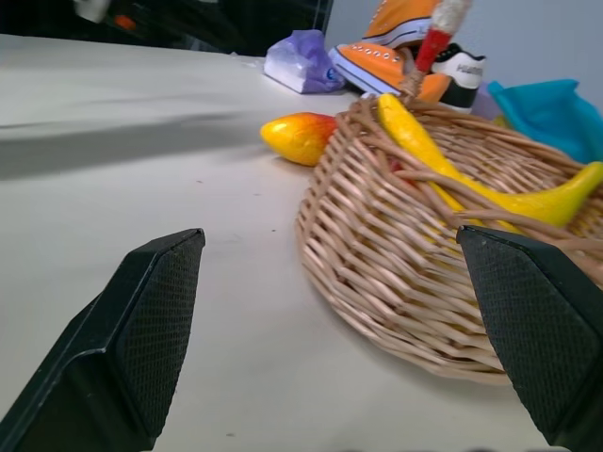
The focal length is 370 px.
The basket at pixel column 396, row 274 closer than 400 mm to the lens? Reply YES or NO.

YES.

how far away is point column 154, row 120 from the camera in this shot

402 mm, roughly.

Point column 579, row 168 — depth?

266 mm from the camera.

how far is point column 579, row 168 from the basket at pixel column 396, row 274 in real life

Around 182 mm, point to point.

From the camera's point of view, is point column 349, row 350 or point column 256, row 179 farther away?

Probably point column 256, row 179.

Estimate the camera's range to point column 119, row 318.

Around 60 mm.

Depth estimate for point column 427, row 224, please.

174 mm.

